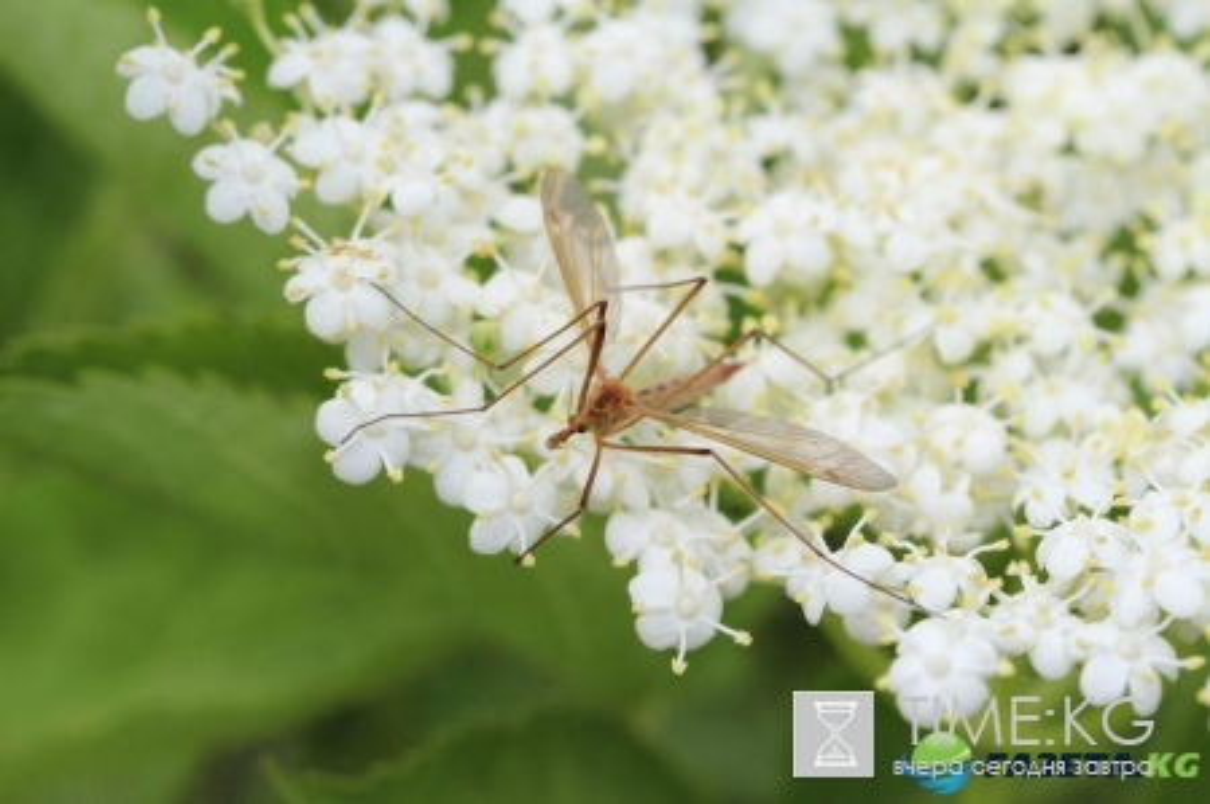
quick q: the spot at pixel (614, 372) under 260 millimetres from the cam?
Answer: yes
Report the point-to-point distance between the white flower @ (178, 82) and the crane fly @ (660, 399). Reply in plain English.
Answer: Straight-line distance, the white flower @ (178, 82) to the crane fly @ (660, 399): 32 millimetres.
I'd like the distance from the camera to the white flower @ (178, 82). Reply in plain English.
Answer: Measured from the camera, the white flower @ (178, 82) is 152 millimetres away.
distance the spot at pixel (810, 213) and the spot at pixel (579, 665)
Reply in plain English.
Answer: The vector from the spot at pixel (810, 213) to the spot at pixel (579, 665) has a length of 32 millimetres.
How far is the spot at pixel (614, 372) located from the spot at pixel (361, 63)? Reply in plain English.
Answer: The direct distance between the spot at pixel (614, 372) and the spot at pixel (361, 63) works out to 25 millimetres.
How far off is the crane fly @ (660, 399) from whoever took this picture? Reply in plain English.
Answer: Relative to the camera, the crane fly @ (660, 399) sits at a depth of 152 millimetres.
